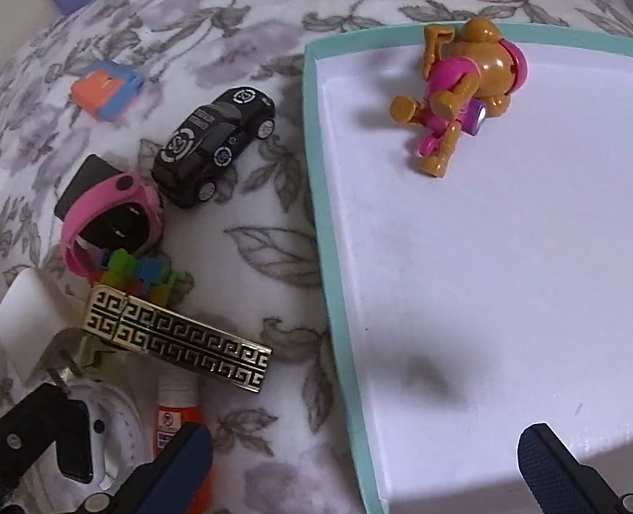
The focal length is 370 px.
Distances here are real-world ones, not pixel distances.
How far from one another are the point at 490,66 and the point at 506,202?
0.063 meters

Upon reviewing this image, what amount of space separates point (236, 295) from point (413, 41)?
0.154 meters

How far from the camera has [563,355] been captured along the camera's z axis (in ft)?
0.413

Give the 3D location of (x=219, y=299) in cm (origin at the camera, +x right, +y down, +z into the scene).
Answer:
(-4.6, 1.9, 16.8)

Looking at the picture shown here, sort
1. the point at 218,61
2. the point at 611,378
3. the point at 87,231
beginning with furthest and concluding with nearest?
the point at 218,61, the point at 87,231, the point at 611,378

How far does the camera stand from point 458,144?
0.161m

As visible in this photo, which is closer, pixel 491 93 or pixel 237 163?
pixel 491 93

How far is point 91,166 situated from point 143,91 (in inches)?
3.18

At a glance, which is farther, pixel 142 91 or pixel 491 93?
pixel 142 91

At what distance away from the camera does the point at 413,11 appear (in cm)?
19.5

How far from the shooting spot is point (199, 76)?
0.213 meters

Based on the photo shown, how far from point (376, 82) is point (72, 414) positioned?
0.215 meters

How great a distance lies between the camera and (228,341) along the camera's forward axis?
141 mm

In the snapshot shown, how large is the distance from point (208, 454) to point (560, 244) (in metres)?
0.162

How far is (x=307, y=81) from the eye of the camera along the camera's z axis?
156 mm

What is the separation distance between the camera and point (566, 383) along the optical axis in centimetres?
12.2

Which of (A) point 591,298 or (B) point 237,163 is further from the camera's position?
(B) point 237,163

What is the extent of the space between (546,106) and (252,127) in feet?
0.505

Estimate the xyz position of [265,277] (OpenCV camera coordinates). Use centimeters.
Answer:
(-2.3, 0.9, 16.6)

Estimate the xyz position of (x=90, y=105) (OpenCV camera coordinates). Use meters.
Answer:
(-0.163, -0.114, 0.212)

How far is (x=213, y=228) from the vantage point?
0.179m

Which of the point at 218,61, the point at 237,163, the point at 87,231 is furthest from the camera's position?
the point at 218,61

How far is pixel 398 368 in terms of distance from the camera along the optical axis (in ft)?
0.461
